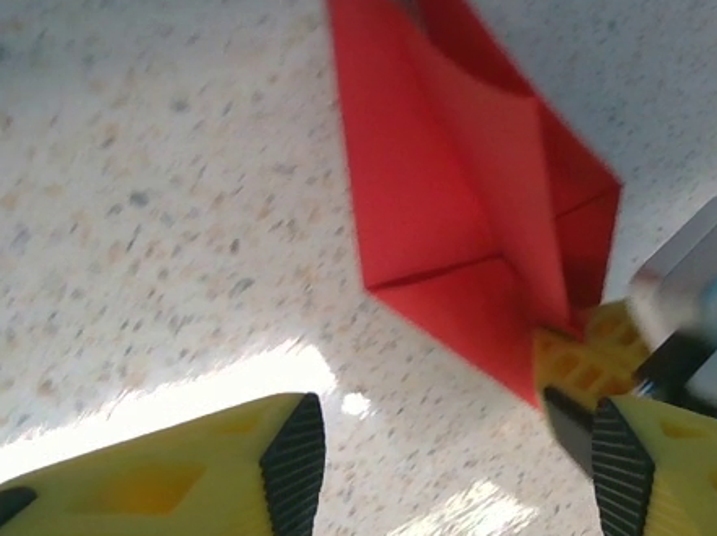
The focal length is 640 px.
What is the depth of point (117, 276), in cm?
16.4
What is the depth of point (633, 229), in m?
0.288
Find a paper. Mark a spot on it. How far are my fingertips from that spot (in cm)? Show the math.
Where the fingertips would meet: pixel (457, 424), depth: about 9.3 cm
Paper: pixel (486, 208), depth: about 22.0 cm
Forward = object depth - fingertip depth = 22.0 - 9.3 = 12.7 cm
Right of the fingertips: about 1.2 cm
Down from the fingertips: about -2.9 cm
Distance = sqrt(forward^2 + right^2 + down^2) = sqrt(12.7^2 + 1.2^2 + (-2.9)^2) = 13.1 cm
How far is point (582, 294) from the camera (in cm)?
23.2
